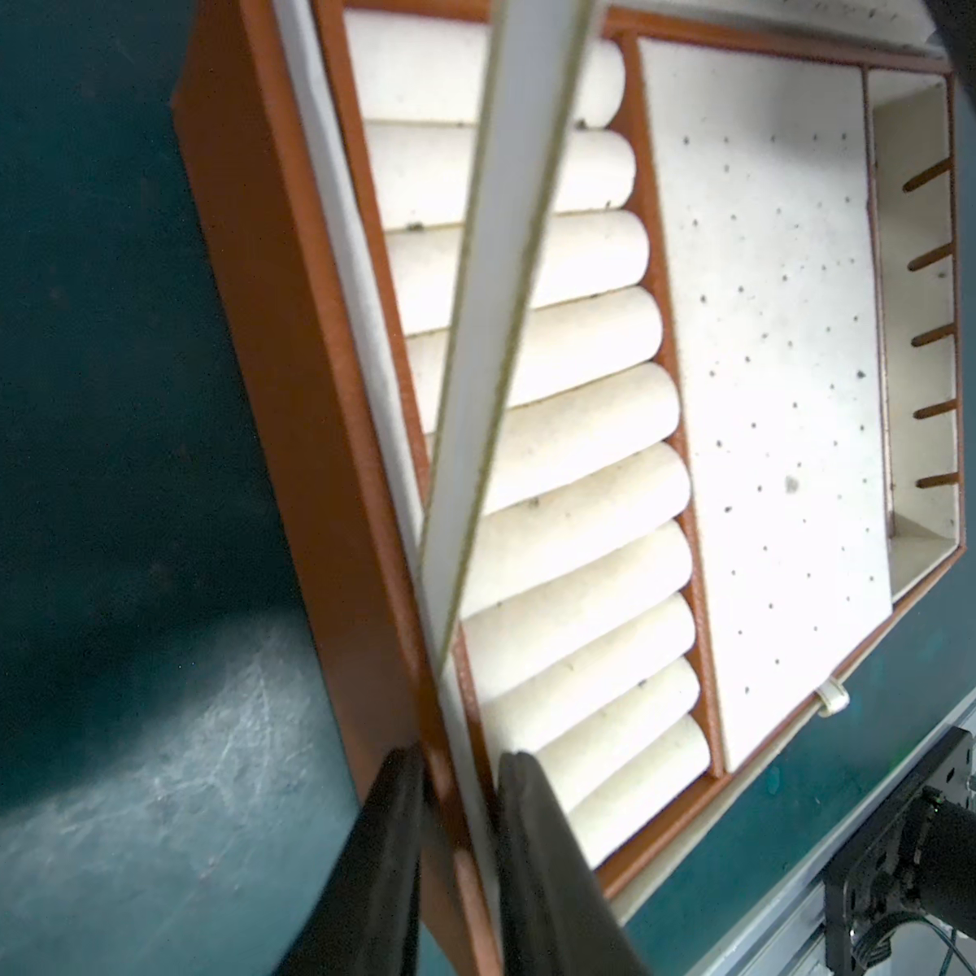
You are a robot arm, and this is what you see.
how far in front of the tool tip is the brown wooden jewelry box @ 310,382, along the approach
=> Looks like 1.6cm.
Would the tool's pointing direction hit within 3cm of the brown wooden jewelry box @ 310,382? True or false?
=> False.
